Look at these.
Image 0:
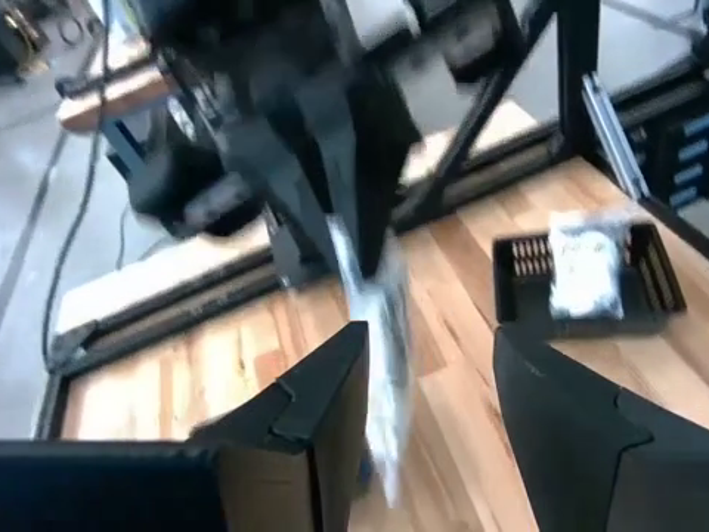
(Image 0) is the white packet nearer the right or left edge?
right

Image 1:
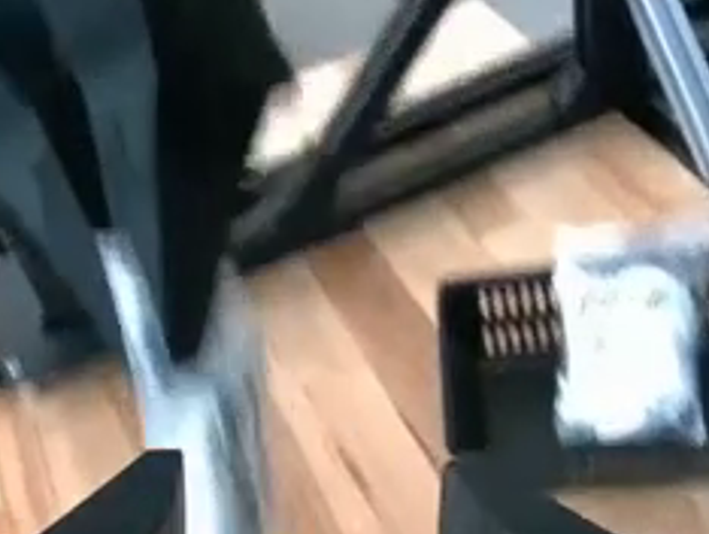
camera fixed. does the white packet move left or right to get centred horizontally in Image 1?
left

